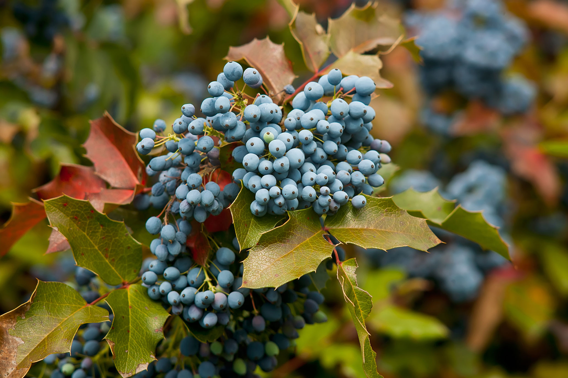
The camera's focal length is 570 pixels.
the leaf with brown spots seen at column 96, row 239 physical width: 3.0 cm
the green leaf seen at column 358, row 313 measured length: 6.0 cm
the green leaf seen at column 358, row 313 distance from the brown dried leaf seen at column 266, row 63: 15.3 cm
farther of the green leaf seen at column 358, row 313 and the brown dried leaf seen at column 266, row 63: the brown dried leaf
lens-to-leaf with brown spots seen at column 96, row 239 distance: 30.7 cm
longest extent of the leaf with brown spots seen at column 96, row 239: 6.3 cm
